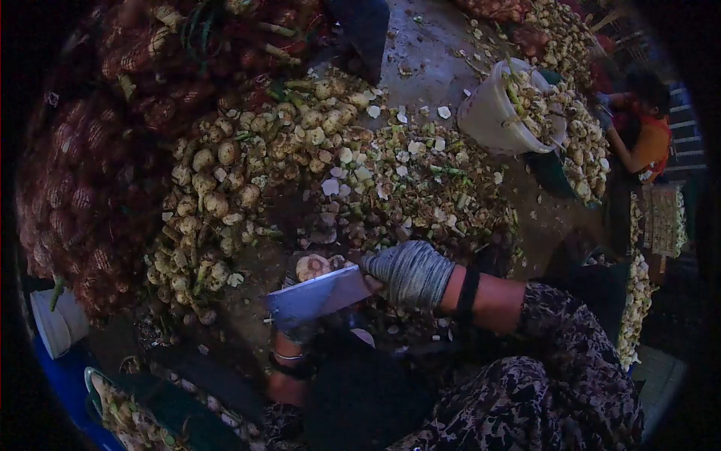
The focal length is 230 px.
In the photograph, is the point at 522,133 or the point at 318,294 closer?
the point at 318,294

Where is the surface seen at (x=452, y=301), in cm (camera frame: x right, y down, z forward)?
(11.8, 9.4, 27.8)

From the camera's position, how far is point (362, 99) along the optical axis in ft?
1.755

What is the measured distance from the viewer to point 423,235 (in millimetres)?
553

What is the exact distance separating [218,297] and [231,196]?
288 millimetres

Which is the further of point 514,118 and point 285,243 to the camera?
point 285,243

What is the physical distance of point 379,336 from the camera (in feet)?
1.973

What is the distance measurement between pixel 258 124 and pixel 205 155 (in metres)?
0.143

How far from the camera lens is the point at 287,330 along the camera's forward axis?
0.274 meters

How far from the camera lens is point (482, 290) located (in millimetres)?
264

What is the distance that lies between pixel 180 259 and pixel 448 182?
715mm

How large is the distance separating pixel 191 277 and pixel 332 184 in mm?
438

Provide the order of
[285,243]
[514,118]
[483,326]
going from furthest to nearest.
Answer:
[285,243] → [514,118] → [483,326]

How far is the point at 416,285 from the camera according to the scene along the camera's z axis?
28.6cm

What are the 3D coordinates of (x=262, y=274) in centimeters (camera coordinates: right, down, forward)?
(-26.0, 11.7, 55.7)

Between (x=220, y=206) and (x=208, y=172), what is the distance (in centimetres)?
8.7

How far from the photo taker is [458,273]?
289 mm

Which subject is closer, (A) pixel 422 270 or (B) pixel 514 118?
(A) pixel 422 270

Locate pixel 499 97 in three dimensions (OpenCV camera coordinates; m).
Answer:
(0.308, -0.298, 0.388)

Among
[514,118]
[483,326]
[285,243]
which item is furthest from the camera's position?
[285,243]

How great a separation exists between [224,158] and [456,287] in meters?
0.502

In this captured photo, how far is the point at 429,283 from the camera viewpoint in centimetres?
28.5

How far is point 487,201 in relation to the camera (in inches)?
23.20
